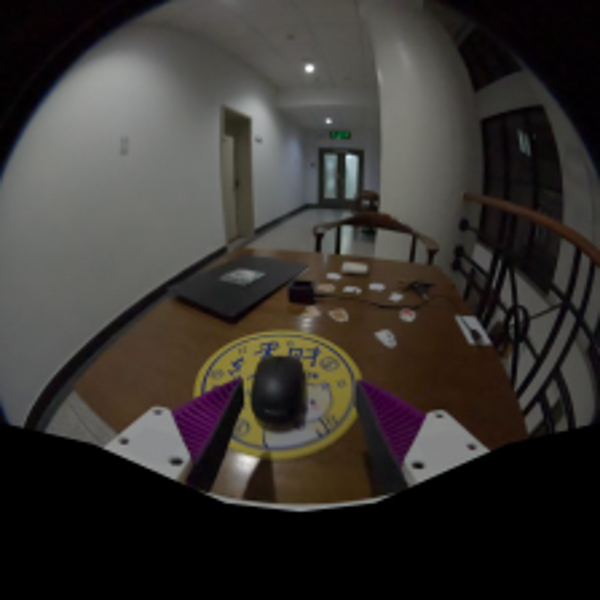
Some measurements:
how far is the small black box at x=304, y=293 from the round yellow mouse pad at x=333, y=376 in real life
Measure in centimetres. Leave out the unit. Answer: 20.8
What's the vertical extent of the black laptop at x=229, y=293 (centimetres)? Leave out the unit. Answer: 1.6
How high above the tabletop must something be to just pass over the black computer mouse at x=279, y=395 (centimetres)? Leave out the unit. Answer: 4.6
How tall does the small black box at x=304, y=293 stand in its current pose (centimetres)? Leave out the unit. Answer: 2.9
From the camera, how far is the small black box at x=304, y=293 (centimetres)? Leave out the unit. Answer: 47.1
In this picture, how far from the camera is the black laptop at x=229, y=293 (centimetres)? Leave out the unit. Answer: 48.8
